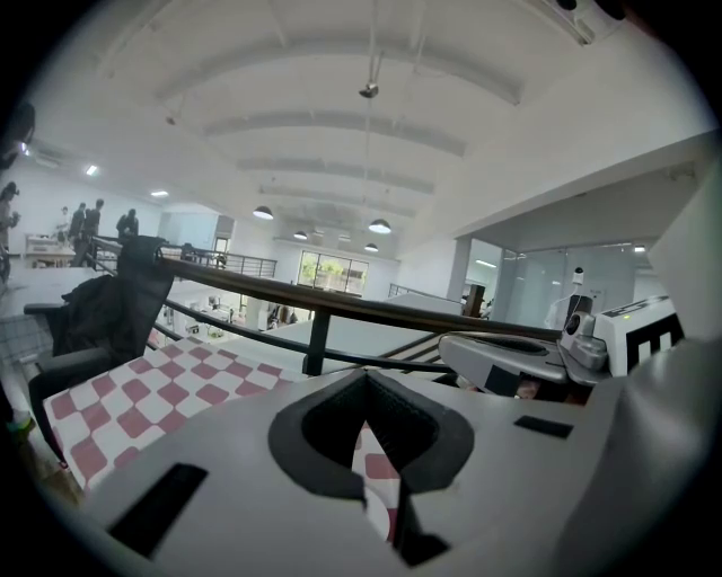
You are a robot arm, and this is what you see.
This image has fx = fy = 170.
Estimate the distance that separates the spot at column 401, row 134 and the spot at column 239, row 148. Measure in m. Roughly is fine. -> Estimated: 3.39 m.
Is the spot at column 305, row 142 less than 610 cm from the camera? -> Yes.
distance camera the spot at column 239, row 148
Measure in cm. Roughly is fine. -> Approximately 261 cm.
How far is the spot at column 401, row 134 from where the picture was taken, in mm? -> The camera is 2252 mm from the spot at column 401, row 134.
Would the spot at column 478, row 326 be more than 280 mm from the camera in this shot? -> Yes.
